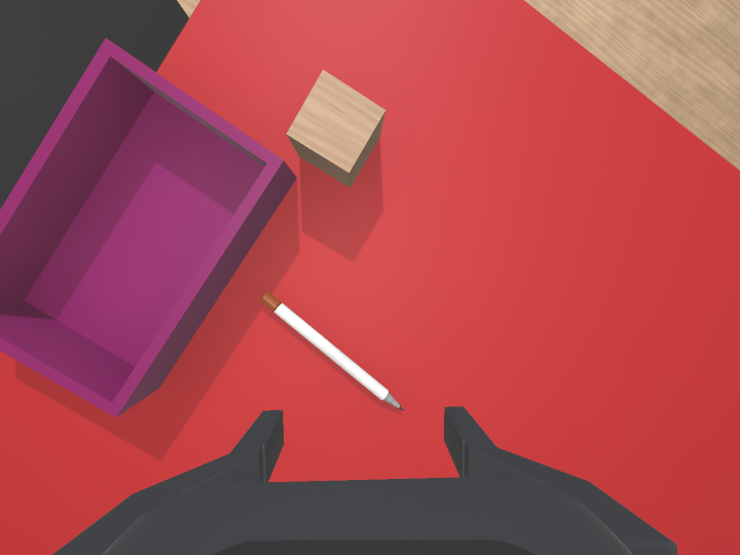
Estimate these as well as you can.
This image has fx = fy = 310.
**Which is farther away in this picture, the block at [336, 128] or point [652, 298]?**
It would be point [652, 298].

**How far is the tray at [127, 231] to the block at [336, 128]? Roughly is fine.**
approx 13 centimetres

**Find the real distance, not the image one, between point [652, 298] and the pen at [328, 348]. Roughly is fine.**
21 centimetres

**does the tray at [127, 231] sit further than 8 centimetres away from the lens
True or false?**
True.

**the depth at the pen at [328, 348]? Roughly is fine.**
Close to 18 centimetres.

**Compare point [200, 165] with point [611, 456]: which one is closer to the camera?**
point [200, 165]

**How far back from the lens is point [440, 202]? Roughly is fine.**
I'd say 19 centimetres.

